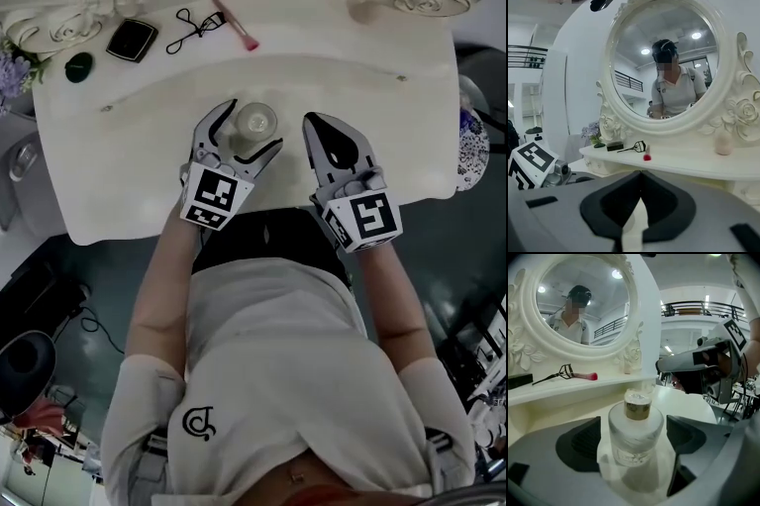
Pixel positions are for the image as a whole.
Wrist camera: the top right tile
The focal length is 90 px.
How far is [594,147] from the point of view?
0.42 m

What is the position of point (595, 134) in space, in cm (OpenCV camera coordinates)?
(-21.2, 4.3, 50.2)

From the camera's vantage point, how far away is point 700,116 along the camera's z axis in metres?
0.22

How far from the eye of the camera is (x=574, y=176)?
0.17 meters

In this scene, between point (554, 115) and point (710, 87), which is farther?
point (554, 115)

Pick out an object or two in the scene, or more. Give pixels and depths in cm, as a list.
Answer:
- beige egg-shaped sponge (725,144): 16.7 cm

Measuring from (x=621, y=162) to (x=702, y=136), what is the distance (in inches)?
9.48

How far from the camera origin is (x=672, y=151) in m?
0.26

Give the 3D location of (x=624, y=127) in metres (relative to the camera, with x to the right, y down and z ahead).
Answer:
(-0.038, 0.004, 0.391)

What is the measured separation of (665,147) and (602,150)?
0.24 m

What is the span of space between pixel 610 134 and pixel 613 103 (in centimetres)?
14.4

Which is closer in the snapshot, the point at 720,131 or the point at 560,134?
the point at 720,131

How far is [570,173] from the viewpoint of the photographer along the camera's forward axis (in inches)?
6.59

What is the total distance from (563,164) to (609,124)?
0.951 feet

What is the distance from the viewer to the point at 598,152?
0.35m

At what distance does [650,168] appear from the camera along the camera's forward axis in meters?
0.21

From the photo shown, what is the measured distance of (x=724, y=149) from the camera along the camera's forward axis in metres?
0.17

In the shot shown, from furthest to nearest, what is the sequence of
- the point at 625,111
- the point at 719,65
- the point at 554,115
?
the point at 554,115, the point at 625,111, the point at 719,65
